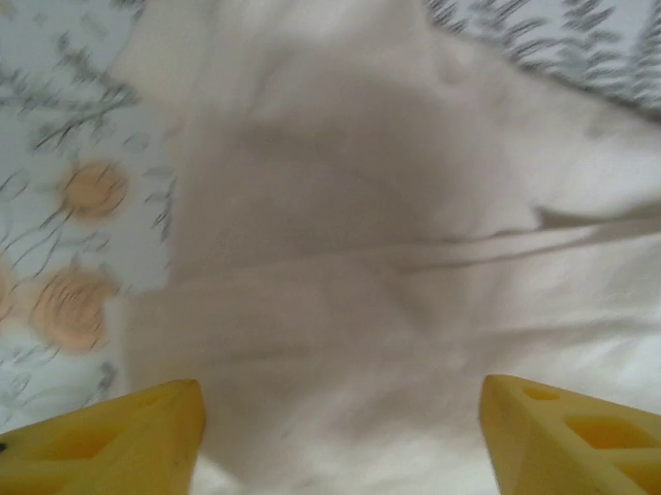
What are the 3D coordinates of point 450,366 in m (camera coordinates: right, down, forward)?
(0.036, 0.036, 0.123)

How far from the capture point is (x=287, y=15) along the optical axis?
12.5 centimetres

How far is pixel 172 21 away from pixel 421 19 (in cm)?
8.0

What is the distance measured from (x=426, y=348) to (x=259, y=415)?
0.053m

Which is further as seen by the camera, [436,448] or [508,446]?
[436,448]

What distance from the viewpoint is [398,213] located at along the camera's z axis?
0.124m

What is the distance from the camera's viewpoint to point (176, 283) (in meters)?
0.124

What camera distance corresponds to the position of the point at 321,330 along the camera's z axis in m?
0.120

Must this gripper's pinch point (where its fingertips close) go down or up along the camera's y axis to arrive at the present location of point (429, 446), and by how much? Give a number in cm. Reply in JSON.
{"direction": "down", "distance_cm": 2.5}

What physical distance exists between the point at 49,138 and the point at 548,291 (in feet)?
0.540

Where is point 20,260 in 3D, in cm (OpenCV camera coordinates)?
(-10.0, 0.4, 12.7)

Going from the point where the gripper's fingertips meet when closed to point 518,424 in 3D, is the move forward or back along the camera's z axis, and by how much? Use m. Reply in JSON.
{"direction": "back", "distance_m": 0.018}

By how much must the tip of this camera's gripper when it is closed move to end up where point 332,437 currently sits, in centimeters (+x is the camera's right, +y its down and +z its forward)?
(-0.2, 2.1, 2.3)

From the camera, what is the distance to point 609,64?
0.141 m

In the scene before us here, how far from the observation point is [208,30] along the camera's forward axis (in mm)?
129

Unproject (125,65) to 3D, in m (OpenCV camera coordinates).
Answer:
(-0.067, -0.059, 0.128)

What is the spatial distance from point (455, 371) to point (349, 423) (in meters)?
0.036

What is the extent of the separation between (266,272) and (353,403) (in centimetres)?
4.7

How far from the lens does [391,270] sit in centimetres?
12.4

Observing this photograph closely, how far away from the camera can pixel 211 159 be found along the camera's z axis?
0.127m

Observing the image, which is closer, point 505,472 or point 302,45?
point 505,472

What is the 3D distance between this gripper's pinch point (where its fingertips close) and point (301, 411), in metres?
0.027

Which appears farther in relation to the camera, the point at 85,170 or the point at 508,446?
the point at 85,170

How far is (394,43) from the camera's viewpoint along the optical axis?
12.5 cm
